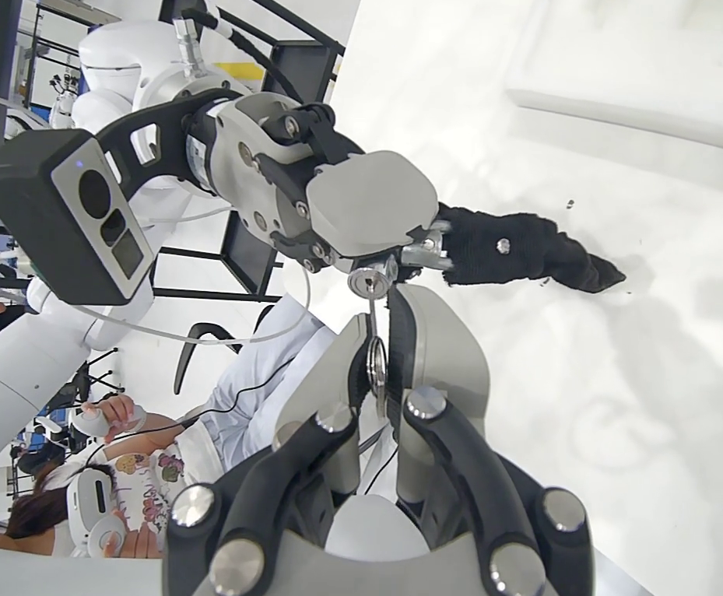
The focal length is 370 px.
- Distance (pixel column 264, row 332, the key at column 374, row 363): 82.9 centimetres
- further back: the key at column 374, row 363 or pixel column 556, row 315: Pixel column 556, row 315
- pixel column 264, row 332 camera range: 90.2 centimetres
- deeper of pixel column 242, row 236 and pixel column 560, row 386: Pixel column 242, row 236
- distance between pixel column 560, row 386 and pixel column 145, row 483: 85.7 centimetres
